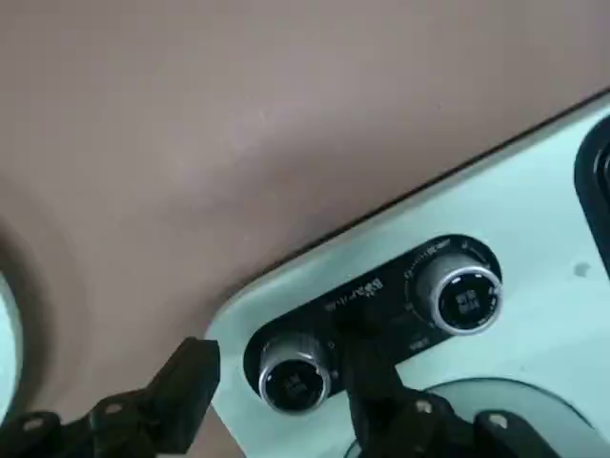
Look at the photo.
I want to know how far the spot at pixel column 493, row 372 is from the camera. Its depth is about 0.185 meters.
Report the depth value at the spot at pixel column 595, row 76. It's about 0.212 meters away.
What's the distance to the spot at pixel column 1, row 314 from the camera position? About 0.208 meters from the camera.
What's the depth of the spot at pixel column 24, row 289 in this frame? Depth: 0.230 meters.
